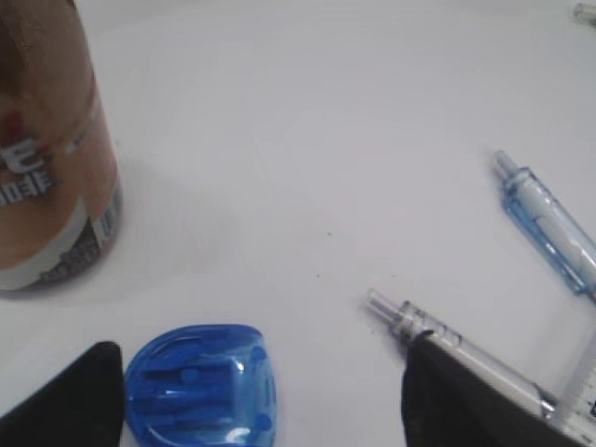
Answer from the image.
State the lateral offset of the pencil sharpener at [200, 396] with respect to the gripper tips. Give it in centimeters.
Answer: 1.6 centimeters to the left
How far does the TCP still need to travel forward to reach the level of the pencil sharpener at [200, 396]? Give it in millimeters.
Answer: 13 millimeters
